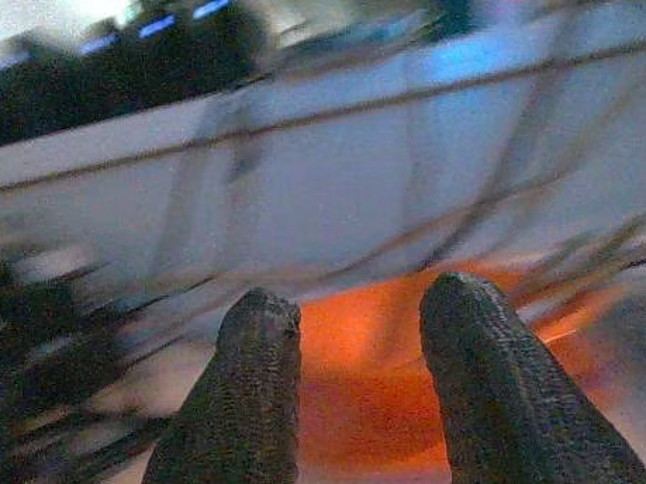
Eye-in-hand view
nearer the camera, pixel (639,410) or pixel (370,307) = pixel (639,410)
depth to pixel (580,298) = 30.0 cm
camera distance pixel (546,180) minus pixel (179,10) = -8.2 cm
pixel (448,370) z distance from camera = 8.9 cm
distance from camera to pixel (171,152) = 52.7 cm
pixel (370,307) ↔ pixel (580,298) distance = 14.5 cm
